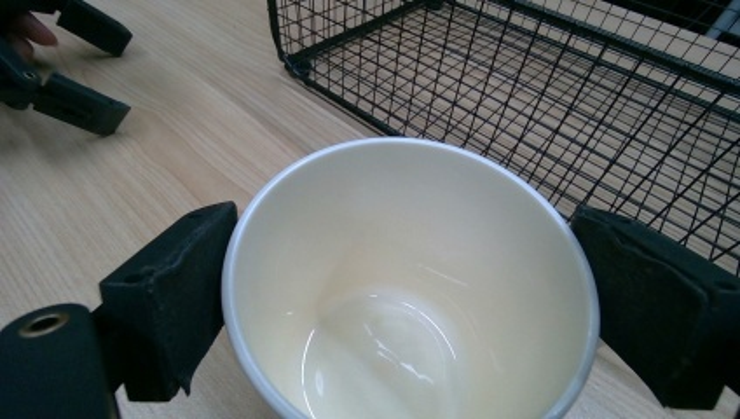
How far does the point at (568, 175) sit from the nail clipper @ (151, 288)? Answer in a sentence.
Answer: I don't see the nail clipper anywhere in the frame.
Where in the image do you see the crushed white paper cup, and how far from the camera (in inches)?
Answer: I don't see any crushed white paper cup in this image.
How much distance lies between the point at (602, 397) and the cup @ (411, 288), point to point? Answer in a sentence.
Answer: The Euclidean distance from the point at (602, 397) to the cup @ (411, 288) measures 3.9 in.
